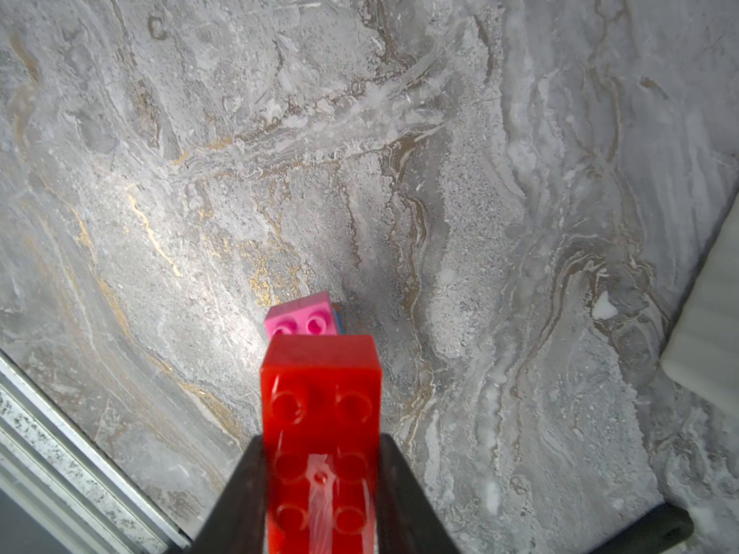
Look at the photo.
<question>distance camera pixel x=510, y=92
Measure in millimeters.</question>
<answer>236</answer>
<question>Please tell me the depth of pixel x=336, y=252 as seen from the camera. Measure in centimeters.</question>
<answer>23.9</answer>
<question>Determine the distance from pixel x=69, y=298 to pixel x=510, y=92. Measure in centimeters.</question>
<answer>35.0</answer>
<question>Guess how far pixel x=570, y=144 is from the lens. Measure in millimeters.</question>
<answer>252</answer>
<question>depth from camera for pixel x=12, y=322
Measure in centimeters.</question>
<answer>20.5</answer>
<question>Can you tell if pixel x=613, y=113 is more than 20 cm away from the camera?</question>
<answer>yes</answer>
